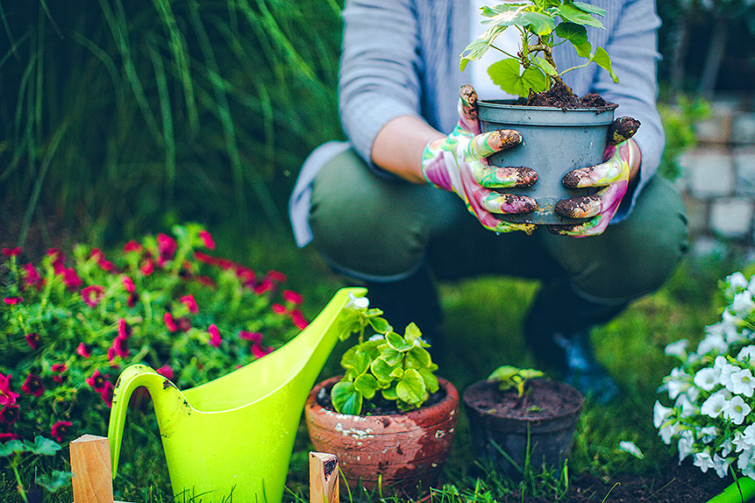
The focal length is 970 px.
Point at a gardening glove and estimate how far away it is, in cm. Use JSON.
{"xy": [474, 169], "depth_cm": 101.8}
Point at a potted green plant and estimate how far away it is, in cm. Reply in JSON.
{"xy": [385, 407], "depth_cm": 109.1}
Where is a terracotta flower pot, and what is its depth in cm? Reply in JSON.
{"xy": [387, 442], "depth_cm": 103.8}
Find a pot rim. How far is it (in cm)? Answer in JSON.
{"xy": [422, 411], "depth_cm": 105.4}
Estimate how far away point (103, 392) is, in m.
1.165
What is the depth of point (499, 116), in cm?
98.7
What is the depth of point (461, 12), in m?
1.279
